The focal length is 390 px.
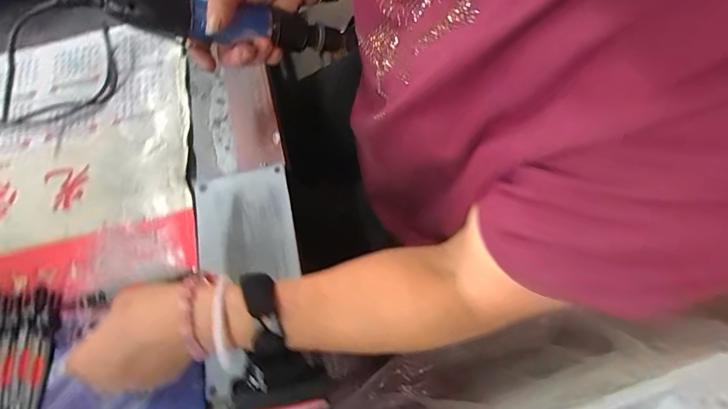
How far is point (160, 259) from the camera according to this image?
373 mm

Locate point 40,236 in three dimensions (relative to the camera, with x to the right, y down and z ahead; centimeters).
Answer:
(-33.1, 3.2, 38.0)

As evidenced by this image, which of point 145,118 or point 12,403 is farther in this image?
point 145,118

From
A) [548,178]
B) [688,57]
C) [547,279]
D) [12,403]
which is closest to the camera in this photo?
[688,57]

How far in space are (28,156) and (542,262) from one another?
534 mm

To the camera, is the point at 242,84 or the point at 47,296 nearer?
the point at 47,296

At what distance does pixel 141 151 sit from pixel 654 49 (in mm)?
451

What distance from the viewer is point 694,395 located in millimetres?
553

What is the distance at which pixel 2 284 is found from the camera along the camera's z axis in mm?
368

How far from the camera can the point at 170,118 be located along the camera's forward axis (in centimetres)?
42.4

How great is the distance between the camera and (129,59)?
0.460m

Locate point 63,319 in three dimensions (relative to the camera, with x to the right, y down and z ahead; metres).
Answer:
(-0.281, 0.107, 0.353)

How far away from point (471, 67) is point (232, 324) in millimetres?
219

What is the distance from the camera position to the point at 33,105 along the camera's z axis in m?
0.449

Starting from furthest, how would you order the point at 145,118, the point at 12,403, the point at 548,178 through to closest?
1. the point at 145,118
2. the point at 12,403
3. the point at 548,178

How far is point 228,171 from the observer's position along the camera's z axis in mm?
400

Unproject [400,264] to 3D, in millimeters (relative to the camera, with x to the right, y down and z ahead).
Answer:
(28, 46, 307)

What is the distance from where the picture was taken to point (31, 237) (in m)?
0.379

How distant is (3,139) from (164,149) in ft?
0.686

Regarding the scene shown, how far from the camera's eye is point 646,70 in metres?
0.128

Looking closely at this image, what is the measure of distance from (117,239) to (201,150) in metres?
0.122

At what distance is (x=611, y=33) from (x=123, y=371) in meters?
0.332

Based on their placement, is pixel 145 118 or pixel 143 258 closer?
pixel 143 258
